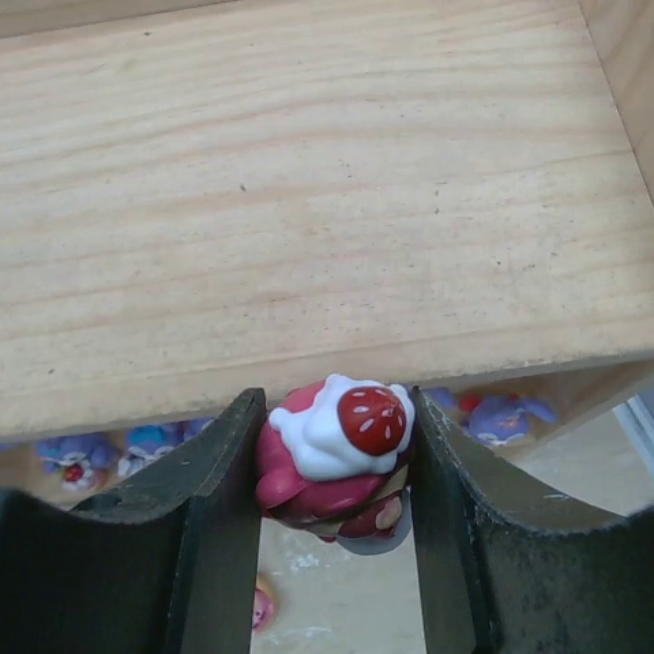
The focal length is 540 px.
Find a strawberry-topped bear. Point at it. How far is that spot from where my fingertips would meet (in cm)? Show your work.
Where the fingertips would meet: at (337, 399), depth: about 14.9 cm
Strawberry-topped bear: at (335, 446), depth: about 11.0 cm
Forward = object depth - fingertip depth = 11.0 - 14.9 = -3.9 cm
Right of the fingertips: about 0.0 cm
Down from the fingertips: about 0.5 cm
Distance = sqrt(forward^2 + right^2 + down^2) = sqrt((-3.9)^2 + 0.0^2 + 0.5^2) = 3.9 cm
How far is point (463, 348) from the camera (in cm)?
17.8
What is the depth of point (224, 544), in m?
0.077
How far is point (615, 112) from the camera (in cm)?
20.5
